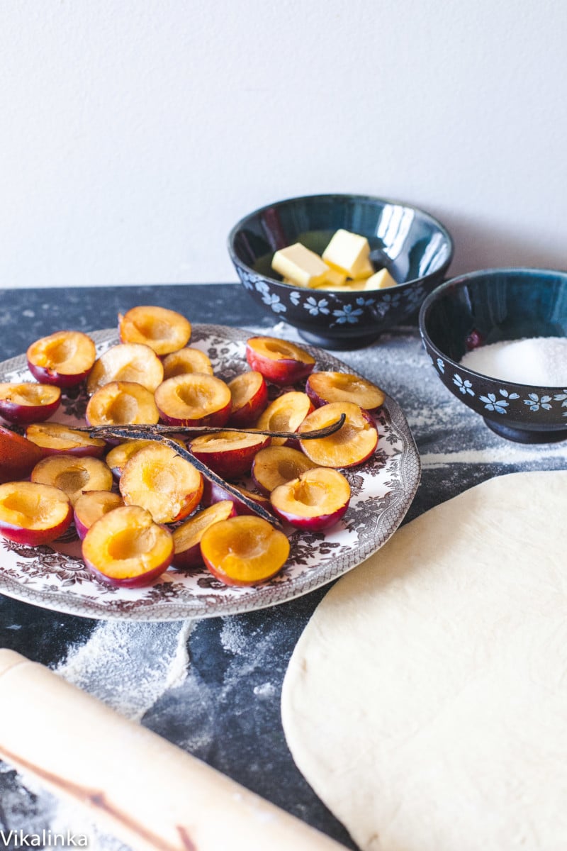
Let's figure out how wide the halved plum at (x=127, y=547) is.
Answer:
The width of the halved plum at (x=127, y=547) is 39mm.
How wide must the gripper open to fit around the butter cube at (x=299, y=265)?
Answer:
The real width of the butter cube at (x=299, y=265) is roughly 22mm.
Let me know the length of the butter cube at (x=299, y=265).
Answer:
A ruler laid along the butter cube at (x=299, y=265) would read about 32mm.
